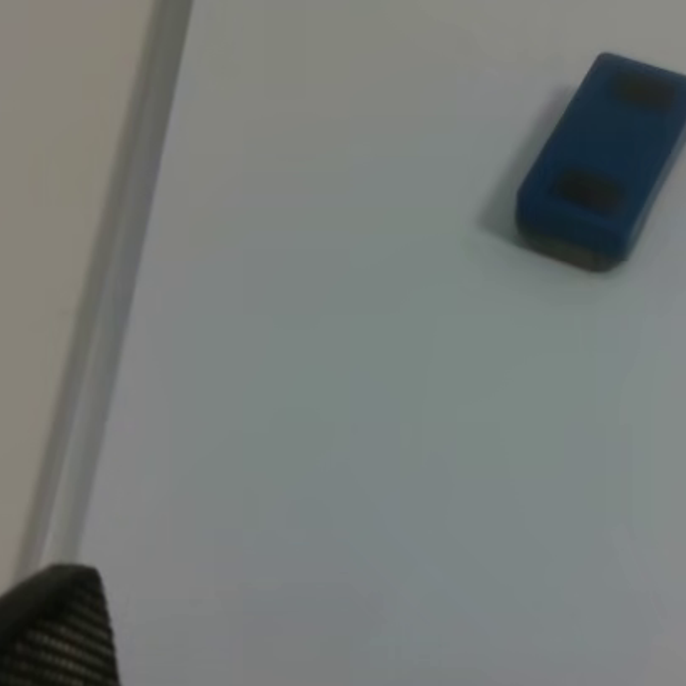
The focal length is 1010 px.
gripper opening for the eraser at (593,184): 47 millimeters
